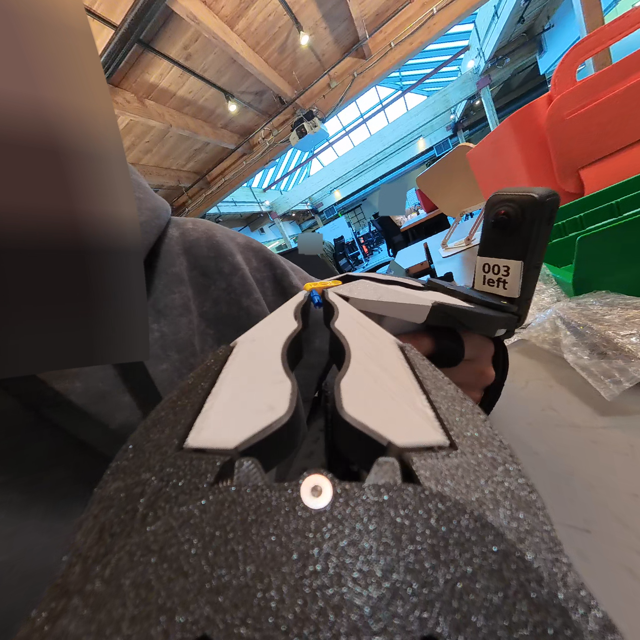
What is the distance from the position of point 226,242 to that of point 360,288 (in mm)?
227

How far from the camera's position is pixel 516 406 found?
0.26 meters

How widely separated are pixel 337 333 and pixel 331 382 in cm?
30.4

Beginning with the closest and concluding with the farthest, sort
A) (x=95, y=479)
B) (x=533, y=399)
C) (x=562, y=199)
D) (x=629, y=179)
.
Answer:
1. (x=95, y=479)
2. (x=533, y=399)
3. (x=629, y=179)
4. (x=562, y=199)

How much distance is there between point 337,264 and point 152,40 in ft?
10.36

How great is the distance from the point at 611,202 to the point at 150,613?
660 mm

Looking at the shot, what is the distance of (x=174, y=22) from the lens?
2.60 m

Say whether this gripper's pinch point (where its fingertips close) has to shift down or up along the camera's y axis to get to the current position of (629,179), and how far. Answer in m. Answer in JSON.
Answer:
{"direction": "up", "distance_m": 0.199}

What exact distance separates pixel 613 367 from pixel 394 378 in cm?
25.2

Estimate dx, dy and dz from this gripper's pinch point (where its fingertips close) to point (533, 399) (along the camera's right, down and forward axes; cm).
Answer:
(20.5, 9.2, 10.5)

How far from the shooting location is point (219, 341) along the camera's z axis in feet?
0.97

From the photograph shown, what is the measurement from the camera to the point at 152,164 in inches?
179.84

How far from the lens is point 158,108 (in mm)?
3407

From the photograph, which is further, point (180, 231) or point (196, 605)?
point (180, 231)

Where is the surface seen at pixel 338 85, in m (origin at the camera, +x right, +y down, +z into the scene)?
(0.305, -3.871, 4.426)

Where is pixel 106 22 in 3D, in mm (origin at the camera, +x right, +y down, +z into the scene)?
(-1875, -2619, 2362)

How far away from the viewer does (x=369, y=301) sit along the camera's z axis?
0.15 metres

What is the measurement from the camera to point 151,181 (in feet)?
14.96

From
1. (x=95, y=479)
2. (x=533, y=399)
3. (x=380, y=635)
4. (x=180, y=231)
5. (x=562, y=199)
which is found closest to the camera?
(x=380, y=635)

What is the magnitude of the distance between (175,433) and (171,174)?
20.379 ft

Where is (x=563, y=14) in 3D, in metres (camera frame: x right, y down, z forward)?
(3.776, -4.737, 4.163)

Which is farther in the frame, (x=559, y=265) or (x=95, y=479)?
(x=559, y=265)

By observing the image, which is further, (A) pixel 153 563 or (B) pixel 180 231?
(B) pixel 180 231

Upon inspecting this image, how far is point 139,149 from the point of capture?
160.83 inches

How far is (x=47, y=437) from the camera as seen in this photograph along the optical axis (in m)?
0.18

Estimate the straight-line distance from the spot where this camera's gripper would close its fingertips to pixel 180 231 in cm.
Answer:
23.3

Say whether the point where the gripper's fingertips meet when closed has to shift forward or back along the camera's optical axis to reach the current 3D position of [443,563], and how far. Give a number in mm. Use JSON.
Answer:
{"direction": "back", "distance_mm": 110}
